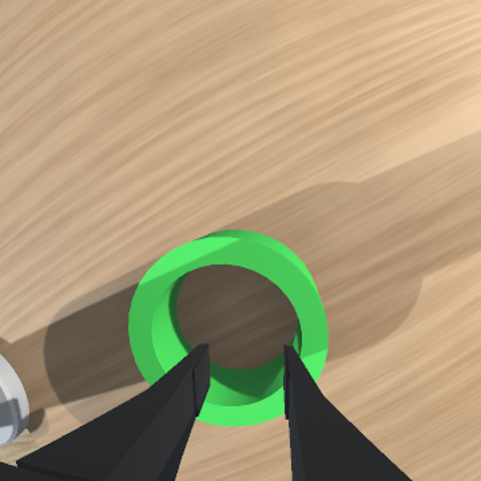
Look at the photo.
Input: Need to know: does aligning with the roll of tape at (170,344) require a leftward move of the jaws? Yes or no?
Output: yes
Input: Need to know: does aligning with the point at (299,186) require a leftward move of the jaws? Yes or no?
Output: no
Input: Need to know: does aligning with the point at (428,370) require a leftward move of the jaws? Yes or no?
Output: no
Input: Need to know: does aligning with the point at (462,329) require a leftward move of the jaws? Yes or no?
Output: no
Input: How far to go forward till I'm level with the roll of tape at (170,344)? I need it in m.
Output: 0.071
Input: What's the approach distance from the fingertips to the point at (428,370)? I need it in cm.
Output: 9.2
